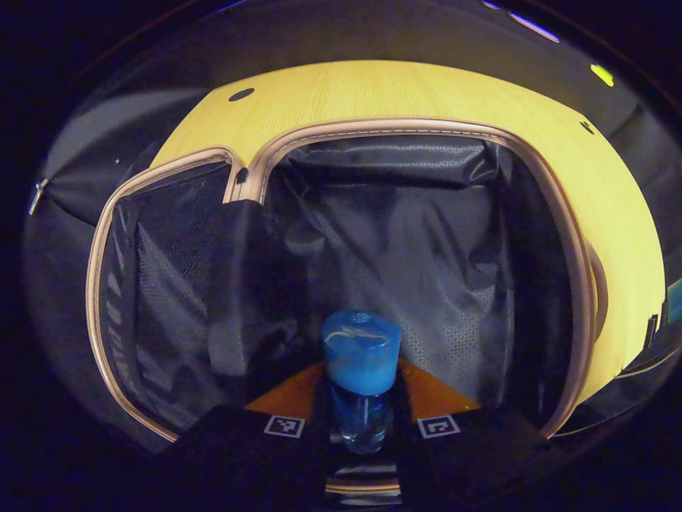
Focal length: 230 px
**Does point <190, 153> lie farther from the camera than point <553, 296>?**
yes

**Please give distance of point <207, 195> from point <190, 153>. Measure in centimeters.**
about 6 cm

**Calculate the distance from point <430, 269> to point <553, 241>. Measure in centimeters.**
about 10 cm

